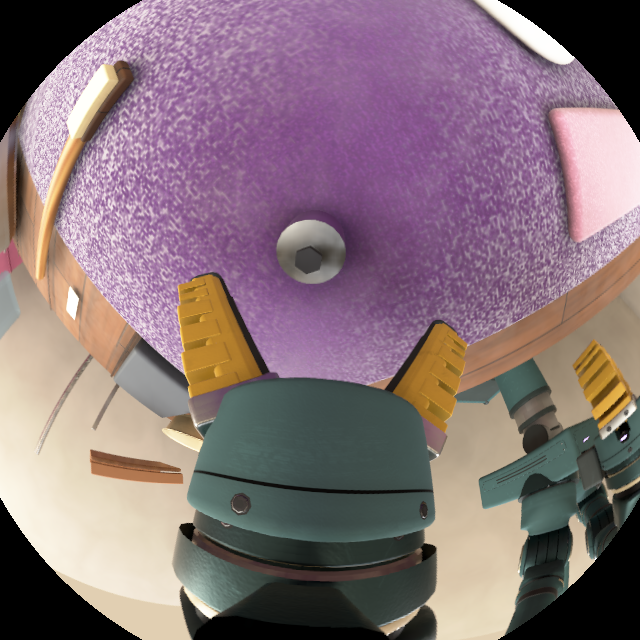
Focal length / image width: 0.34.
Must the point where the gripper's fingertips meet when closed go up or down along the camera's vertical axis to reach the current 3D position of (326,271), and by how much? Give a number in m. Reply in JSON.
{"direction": "up", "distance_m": 0.025}

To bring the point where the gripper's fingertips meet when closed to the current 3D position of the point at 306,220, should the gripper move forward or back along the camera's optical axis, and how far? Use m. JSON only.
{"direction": "back", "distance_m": 0.020}

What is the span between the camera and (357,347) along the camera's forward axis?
0.610 feet

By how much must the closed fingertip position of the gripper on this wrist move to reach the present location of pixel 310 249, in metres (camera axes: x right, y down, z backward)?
(-0.008, -0.031, 0.021)

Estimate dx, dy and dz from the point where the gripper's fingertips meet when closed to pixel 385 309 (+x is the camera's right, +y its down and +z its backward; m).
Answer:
(0.045, -0.007, -0.041)

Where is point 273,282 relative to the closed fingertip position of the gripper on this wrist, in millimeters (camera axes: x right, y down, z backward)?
(-37, -25, -33)

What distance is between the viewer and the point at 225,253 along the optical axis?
13.9cm

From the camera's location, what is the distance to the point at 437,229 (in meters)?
0.117

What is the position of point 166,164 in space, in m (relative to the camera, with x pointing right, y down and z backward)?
(-0.103, -0.104, -0.096)

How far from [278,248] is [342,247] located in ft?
0.108

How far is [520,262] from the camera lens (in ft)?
0.388

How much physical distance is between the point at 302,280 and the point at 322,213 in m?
0.040

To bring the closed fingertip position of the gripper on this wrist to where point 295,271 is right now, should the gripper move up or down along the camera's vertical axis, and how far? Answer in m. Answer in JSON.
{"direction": "up", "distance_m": 0.025}

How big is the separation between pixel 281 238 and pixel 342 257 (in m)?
0.033

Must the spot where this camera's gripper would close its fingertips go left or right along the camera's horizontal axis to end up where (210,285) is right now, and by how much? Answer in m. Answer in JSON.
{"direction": "left", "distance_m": 0.054}

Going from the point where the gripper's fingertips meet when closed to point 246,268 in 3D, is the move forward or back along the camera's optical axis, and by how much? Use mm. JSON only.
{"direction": "forward", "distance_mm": 27}

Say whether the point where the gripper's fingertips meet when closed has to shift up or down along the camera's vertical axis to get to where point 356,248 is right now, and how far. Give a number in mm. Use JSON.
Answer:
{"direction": "up", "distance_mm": 43}

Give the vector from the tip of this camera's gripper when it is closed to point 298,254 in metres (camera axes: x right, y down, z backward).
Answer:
(-0.014, -0.029, 0.019)

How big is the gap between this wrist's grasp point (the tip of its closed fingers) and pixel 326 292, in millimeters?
40

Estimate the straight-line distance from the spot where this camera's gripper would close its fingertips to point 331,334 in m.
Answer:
0.062
